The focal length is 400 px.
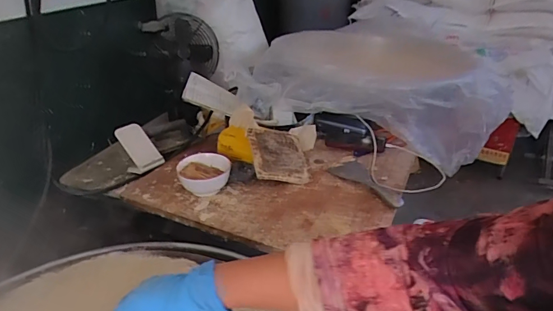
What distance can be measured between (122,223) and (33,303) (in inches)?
20.02

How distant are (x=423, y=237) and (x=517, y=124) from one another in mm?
1616

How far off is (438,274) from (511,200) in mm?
1775

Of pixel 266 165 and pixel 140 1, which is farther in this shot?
pixel 140 1

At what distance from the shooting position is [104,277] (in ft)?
2.114

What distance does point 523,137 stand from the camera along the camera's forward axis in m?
1.865

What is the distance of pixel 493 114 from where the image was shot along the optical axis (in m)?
1.046

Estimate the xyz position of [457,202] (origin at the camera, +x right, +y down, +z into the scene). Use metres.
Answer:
(0.842, 0.218, 1.841)

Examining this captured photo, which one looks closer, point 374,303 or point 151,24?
point 374,303

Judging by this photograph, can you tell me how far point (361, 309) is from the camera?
377mm

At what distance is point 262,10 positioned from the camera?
5.960 ft

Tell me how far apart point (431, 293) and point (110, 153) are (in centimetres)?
97.5

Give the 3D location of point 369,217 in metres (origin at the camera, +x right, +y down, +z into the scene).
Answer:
(0.192, 0.127, 0.813)

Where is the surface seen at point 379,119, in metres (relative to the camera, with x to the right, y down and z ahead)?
(0.269, -0.094, 1.029)

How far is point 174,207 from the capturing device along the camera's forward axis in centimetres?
84.6

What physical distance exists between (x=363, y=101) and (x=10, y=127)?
0.867 meters

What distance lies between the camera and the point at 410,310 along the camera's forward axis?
0.358 m

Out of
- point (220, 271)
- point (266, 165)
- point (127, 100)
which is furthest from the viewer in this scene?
point (127, 100)

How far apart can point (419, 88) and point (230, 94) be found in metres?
0.549

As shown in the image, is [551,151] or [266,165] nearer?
[266,165]

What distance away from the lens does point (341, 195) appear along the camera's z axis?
87.8cm

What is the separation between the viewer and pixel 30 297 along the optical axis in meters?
0.617

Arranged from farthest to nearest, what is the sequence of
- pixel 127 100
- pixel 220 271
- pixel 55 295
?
pixel 127 100
pixel 55 295
pixel 220 271
